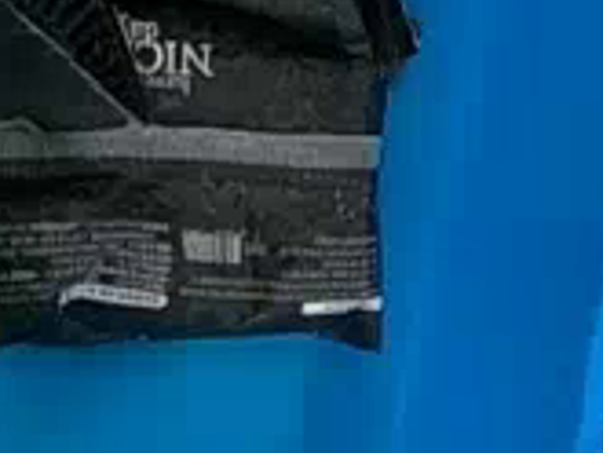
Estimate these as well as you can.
distance camera to the surface at (246, 42)	200 mm
3D distance between the surface at (155, 334) and the surface at (38, 326)	26 mm
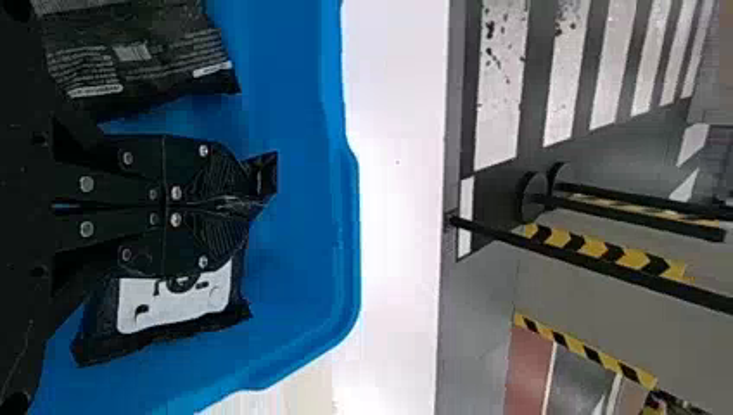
distance camera to the surface at (260, 191)	219 mm
3D distance between the surface at (536, 277) and the surface at (260, 191)	2426 mm
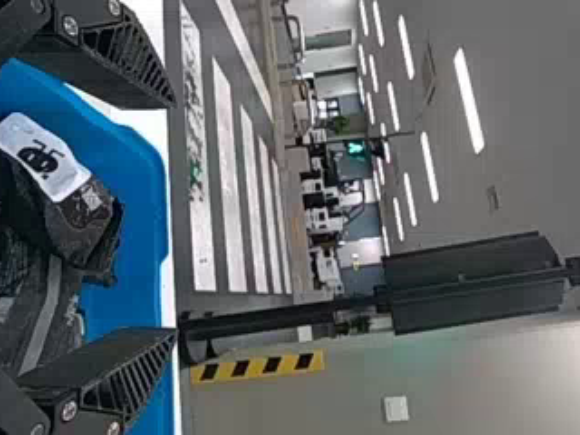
distance camera to the surface at (426, 292)	1540 mm
3D distance between the surface at (517, 125) and the surface at (530, 379)	2328 mm
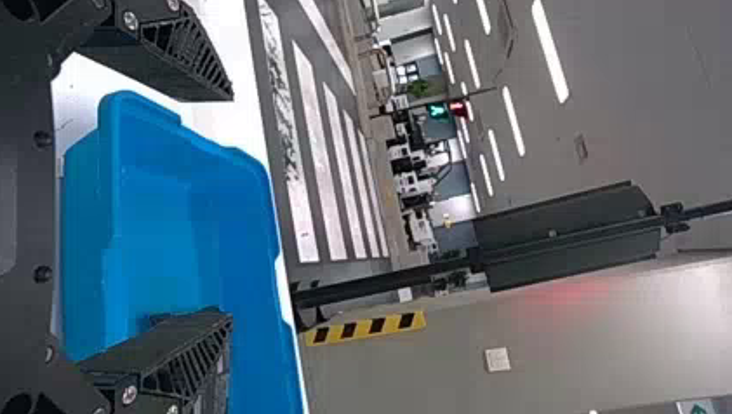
distance camera to the surface at (670, 32)	2420 mm
3D distance between the surface at (115, 230) and the surface at (306, 223)	2773 mm
